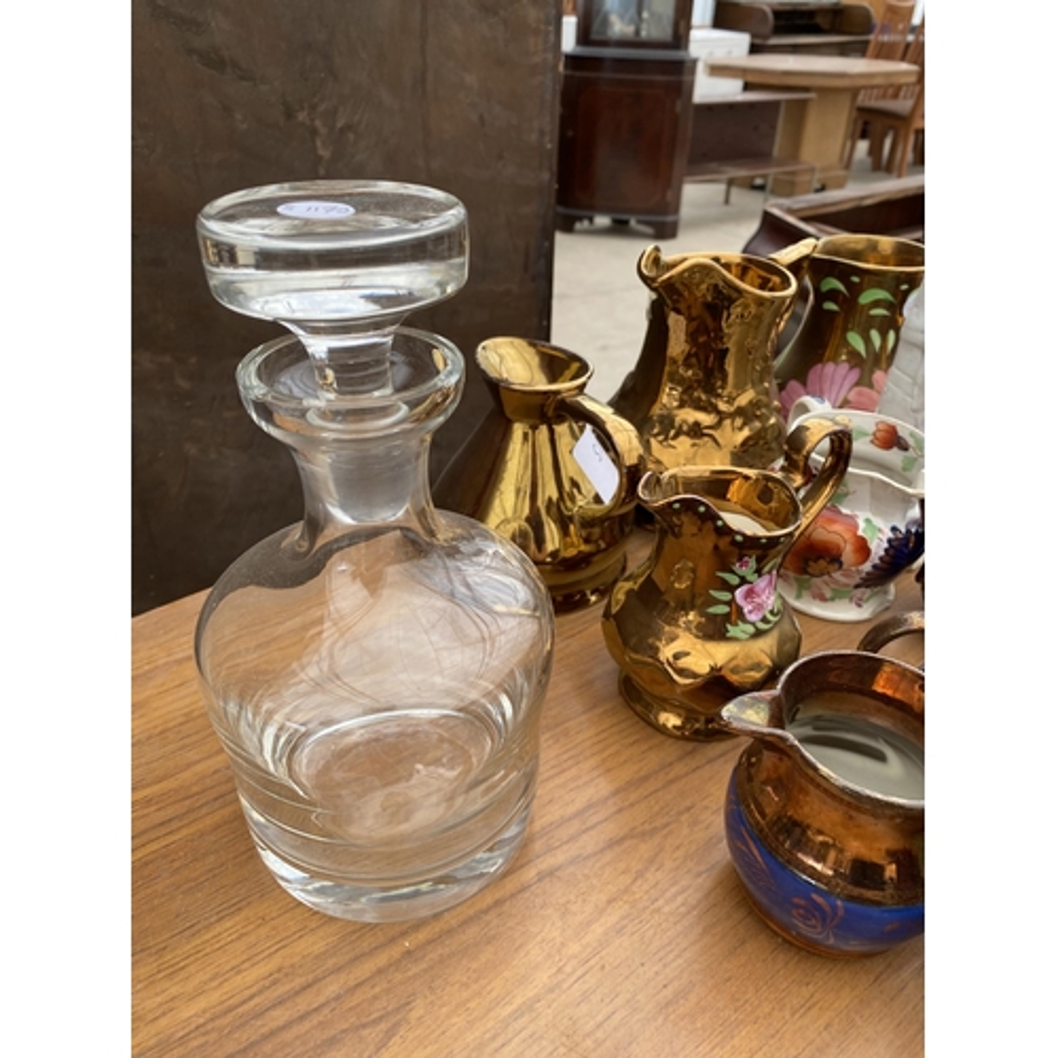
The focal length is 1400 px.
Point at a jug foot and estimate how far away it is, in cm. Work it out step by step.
Pixel: (676, 712)
Opposite edges: (621, 692), (731, 735)
Apparent span = √((731 − 621)² + (735 − 692)²) = 118 px
True span ≈ 4.5 cm
Depth = focal length × true span ÷ apparent span = 1400 × 4.5 ÷ 118 = 53.4 cm
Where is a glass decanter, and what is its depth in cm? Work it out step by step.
Pixel: (373, 570)
Opposite edges: (329, 183), (398, 919)
Apparent span = √((398 − 329)² + (919 − 183)²) = 739 px
True span ≈ 24.9 cm
Depth = focal length × true span ÷ apparent span = 1400 × 24.9 ÷ 739 = 47.2 cm
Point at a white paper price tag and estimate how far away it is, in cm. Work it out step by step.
Pixel: (597, 464)
Opposite edges: (582, 434), (612, 498)
Apparent span = √((612 − 582)² + (498 − 434)²) = 71 px
True span ≈ 3.0 cm
Depth = focal length × true span ÷ apparent span = 1400 × 3.0 ÷ 71 = 59.2 cm
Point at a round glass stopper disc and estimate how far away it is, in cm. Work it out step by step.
Pixel: (333, 250)
Opposite edges: (202, 252), (466, 248)
Apparent span = √((466 − 202)² + (252 − 248)²) = 264 px
True span ≈ 7.6 cm
Depth = focal length × true span ÷ apparent span = 1400 × 7.6 ÷ 264 = 40.3 cm
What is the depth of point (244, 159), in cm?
76.1
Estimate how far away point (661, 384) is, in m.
0.615
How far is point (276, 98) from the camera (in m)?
0.754
